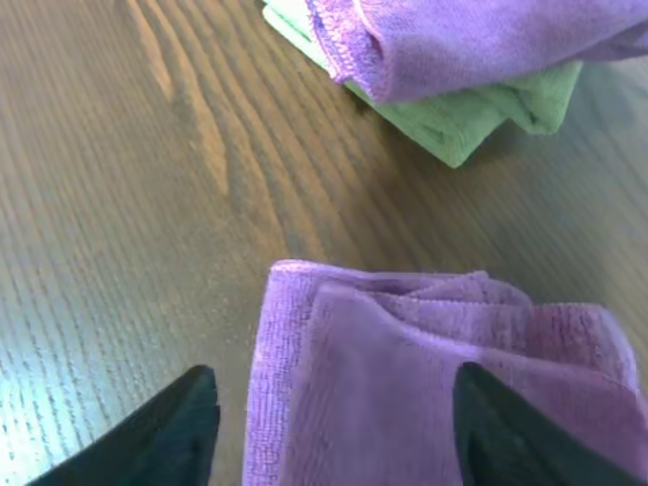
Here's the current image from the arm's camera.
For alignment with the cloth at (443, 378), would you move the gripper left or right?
Right, as far as I can tell.
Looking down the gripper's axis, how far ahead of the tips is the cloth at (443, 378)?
Around 4.1 cm to go.
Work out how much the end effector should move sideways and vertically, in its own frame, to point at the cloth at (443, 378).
It's 3.7 cm to the right and 3.0 cm down in the gripper's frame.
